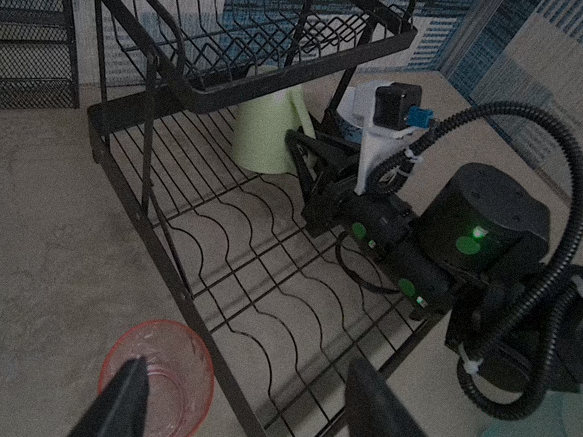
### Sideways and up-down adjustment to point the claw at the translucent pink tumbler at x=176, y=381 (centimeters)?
left 6.9 and down 24.8

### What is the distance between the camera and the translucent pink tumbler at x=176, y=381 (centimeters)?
36.2

